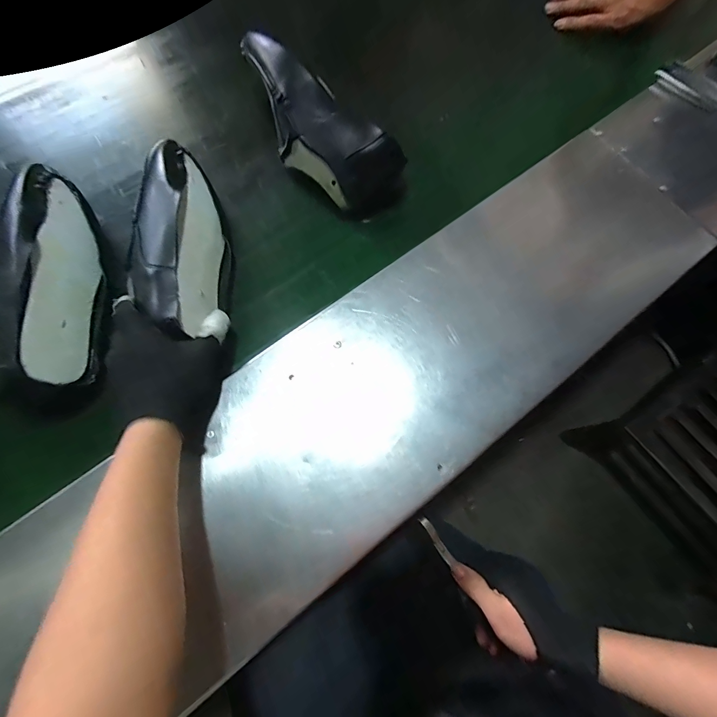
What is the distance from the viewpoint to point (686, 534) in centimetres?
98.8

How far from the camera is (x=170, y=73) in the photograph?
0.566m

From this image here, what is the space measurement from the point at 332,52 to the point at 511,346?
4.569 ft

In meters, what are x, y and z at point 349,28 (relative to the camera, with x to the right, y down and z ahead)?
(-0.032, -1.099, 1.232)

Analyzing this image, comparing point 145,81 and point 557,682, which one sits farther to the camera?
point 145,81

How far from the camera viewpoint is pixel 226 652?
31.3cm

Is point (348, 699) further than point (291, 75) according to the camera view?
No

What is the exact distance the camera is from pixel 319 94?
0.460m

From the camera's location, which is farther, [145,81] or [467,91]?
[467,91]

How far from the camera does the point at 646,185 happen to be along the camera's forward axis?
18.72 inches

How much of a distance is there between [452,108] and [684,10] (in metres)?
0.637

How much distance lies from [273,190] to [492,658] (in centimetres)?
61.3

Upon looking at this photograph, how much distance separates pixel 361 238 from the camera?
494 millimetres

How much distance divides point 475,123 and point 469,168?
12.7 centimetres

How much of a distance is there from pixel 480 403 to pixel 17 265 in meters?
0.487

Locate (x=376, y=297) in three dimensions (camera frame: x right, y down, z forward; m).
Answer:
(0.020, -0.070, 0.424)

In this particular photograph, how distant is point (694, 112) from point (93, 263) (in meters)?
0.810

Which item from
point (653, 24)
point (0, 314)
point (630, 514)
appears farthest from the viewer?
point (630, 514)

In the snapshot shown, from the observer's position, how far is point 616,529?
1.069m

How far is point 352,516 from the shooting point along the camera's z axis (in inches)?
13.80

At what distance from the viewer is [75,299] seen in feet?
1.320

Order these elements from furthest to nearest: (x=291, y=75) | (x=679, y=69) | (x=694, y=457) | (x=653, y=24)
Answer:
(x=694, y=457) → (x=653, y=24) → (x=679, y=69) → (x=291, y=75)

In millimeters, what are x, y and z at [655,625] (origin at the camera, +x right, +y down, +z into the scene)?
(792, 714, 988)
